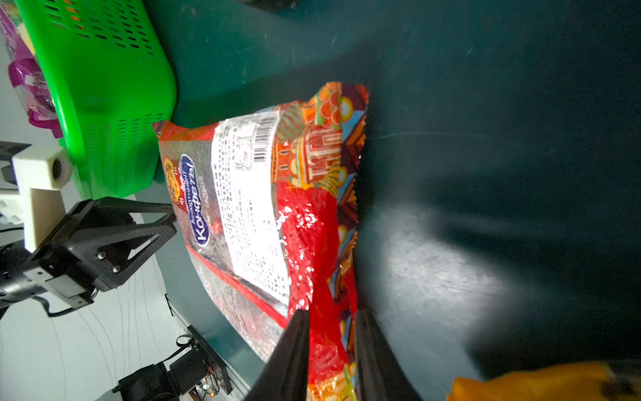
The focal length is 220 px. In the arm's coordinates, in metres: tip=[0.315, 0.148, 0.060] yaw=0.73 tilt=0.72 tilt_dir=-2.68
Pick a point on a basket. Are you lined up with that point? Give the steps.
Basket: pixel (105, 67)
Where the gripper would land if lowered straight down: (324, 326)
Error right in the image ≈ -0.243 m
Error up in the image ≈ 0.122 m
Image right, in the arm's axes = (cos(yaw), sin(yaw)) = (cos(0.73), sin(0.73)) = (0.745, 0.667)
Image up, in the arm's axes = (-sin(yaw), cos(yaw)) = (-0.667, 0.745)
Move = error right * image right + error up * image up = -0.243 * (0.745, 0.667) + 0.122 * (-0.667, 0.745) = (-0.262, -0.071) m
New position = tip + move = (0.315, 0.148) + (-0.262, -0.071) = (0.053, 0.077) m
Length of the move = sqrt((-0.262)^2 + (-0.071)^2) = 0.271 m
Lined up (within 0.02 m)? 0.271 >= 0.02, so no
